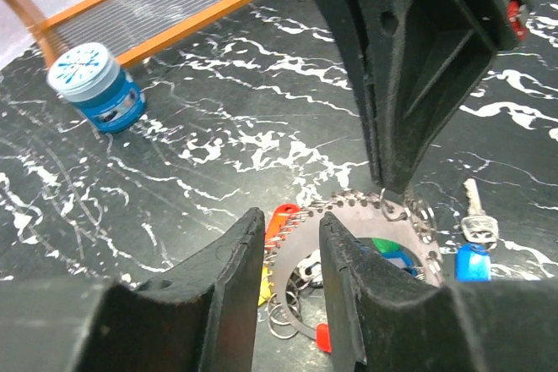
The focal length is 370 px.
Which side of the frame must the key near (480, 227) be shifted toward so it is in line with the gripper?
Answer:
Left
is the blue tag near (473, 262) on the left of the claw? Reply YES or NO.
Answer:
NO
